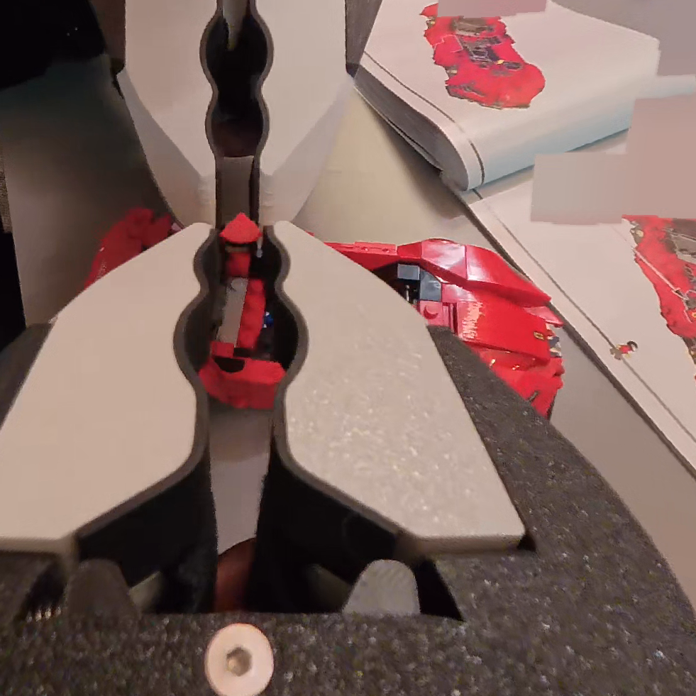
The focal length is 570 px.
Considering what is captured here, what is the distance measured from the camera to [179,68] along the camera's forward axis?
0.140m

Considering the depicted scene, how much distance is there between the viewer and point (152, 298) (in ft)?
0.313

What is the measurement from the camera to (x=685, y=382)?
234mm

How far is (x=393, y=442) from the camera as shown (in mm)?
80

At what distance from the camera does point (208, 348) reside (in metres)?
0.106

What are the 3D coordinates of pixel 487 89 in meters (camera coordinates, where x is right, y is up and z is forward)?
(0.063, 0.124, 0.269)

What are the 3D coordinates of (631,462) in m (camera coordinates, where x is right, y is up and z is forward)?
(0.091, -0.035, 0.220)

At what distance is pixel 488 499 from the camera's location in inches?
2.97

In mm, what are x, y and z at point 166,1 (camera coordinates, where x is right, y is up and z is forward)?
(-51, 98, 141)

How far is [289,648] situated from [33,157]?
280mm

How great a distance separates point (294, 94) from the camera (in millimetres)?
148

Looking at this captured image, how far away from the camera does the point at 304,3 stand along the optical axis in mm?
152

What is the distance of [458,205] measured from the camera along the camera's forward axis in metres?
0.262
